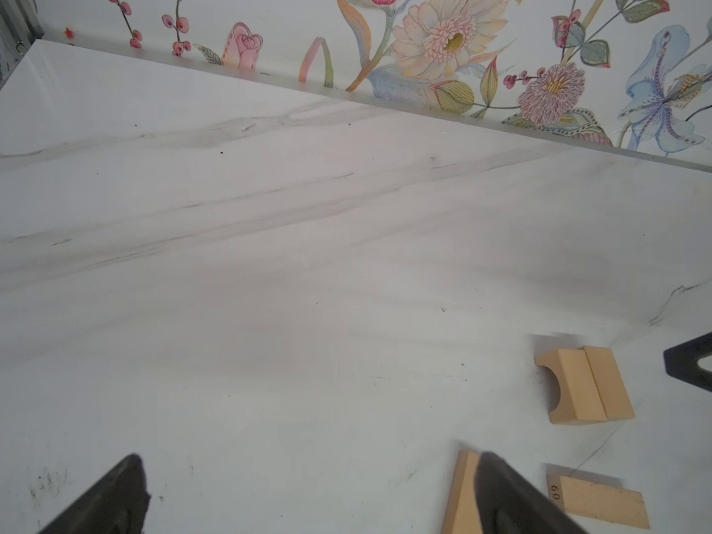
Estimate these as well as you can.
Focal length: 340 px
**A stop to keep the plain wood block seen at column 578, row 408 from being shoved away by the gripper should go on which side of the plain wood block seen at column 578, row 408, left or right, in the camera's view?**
right

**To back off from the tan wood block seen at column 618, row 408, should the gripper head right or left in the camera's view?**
left

